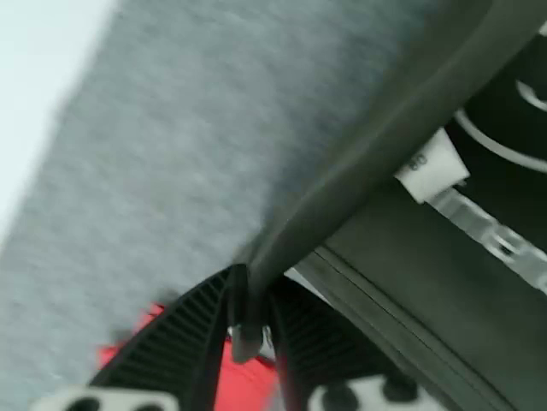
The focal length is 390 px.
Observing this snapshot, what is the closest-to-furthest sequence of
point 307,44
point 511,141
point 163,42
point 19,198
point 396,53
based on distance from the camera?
point 511,141, point 396,53, point 307,44, point 163,42, point 19,198

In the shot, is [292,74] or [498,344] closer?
[498,344]

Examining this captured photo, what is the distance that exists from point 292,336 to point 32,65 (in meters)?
0.326

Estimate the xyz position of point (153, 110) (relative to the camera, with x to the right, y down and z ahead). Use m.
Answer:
(-0.080, -0.065, 0.260)

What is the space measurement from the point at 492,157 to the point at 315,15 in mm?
116

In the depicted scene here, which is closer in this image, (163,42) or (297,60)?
(297,60)

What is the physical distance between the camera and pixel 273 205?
0.733ft

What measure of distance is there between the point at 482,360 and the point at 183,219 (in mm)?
182

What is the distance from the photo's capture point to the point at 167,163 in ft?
0.843

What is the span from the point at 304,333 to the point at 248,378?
15.2cm

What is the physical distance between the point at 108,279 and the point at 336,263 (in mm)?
183

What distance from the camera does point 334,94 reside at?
20.4 centimetres

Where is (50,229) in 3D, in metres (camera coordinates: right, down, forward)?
(-0.180, 0.018, 0.315)

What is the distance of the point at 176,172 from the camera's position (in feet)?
0.832

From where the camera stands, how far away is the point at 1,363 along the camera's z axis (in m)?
0.361

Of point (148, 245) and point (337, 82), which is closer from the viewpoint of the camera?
point (337, 82)

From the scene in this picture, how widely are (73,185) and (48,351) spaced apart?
145mm

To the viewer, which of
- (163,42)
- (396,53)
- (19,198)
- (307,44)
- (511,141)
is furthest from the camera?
(19,198)

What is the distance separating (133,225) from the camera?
0.897 feet

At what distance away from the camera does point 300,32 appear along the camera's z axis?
0.692 feet

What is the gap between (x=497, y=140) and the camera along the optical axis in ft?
0.523

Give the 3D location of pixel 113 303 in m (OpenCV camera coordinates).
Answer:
(-0.118, 0.072, 0.287)

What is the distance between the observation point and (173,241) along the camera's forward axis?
0.257 meters
